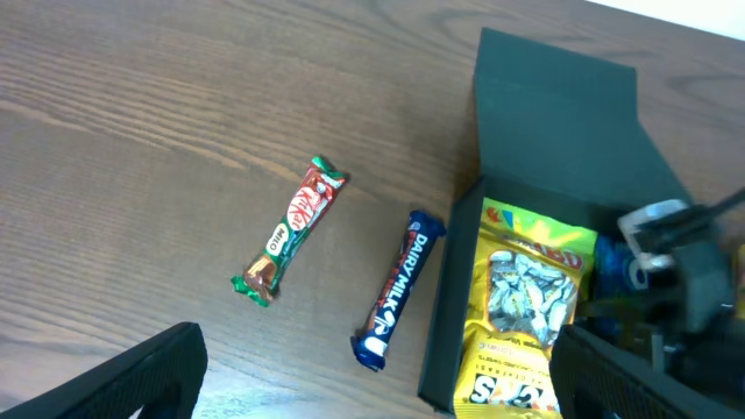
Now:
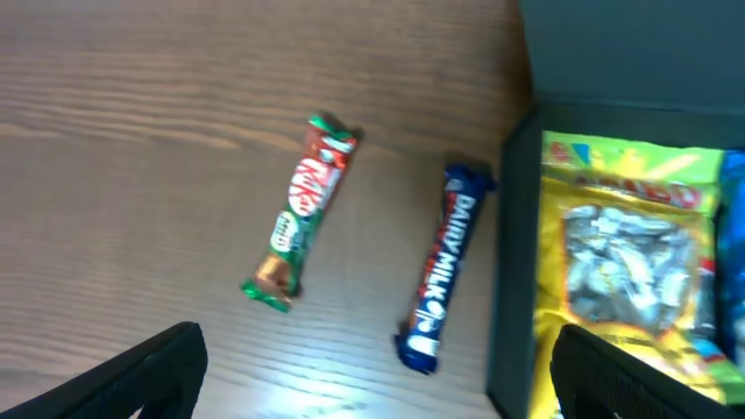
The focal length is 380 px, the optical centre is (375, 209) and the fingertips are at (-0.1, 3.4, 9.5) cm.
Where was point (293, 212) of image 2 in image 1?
[288, 225]
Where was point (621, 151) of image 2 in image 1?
[533, 221]
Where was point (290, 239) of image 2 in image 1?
[281, 246]
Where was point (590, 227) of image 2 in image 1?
[508, 266]
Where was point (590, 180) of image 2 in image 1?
[511, 238]
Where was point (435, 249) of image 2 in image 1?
[395, 272]
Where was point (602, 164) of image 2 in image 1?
[520, 229]
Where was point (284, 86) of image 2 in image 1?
[293, 130]
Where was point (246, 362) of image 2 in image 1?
[218, 349]
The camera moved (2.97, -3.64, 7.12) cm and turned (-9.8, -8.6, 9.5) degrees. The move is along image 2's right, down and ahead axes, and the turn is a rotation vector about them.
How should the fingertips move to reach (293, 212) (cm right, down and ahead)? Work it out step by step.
In image 1: (288, 225)
Lens distortion: small
Corrected for the turn = (288, 225) rotated by (9.8, 8.6, -9.5) degrees = (344, 170)
Disparity in x = 344 - 293 = 51 px
Pixels from centre = 344 - 375 = -31 px
Depth = (focal length * move right - pixels from centre * move ahead) / disparity = (380 * 2.97 - (-31) * 7.12) / 51 = (1128.6 - (-220.72)) / 51 = 1349.32 / 51 = 26.5 cm
Right of the camera = (x - centre x) * depth / focal length = (293 - 375) * 26.5 / 380 = -5.7 cm
Down from the camera = (y - centre y) * depth / focal length = (212 - 209) * 26.5 / 380 = 0.2 cm
Offset = (right, down, depth) - fingertips = (-5.7, 0.2, 26.5) - (-0.1, 3.4, 9.5) = (-5.6, -3.2, 17.0) cm
If I closed now, would that point be between the fingertips? no
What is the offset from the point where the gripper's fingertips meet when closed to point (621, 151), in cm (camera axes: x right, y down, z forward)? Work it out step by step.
In image 1: (533, 221)
Lens distortion: small
Corrected for the turn = (533, 221) rotated by (9.8, 8.6, -9.5) degrees = (602, 120)
Disparity in y = 120 - 151 = -31 px
Pixels from centre = 120 - 209 = -89 px
Depth = (focal length * move down - pixels from centre * move ahead) / disparity = (380 * (-3.64) - (-89) * 7.12) / (-31) = (-1383.2 - (-633.68)) / (-31) = -749.52 / (-31) = 24.2 cm
Right of the camera ~ 15.9 cm
Down from the camera ~ -3.7 cm
Offset = (right, down, depth) - fingertips = (15.9, -3.7, 24.2) - (-0.1, 3.4, 9.5) = (16.0, -7.1, 14.7) cm
If I closed now, would that point be between the fingertips? no
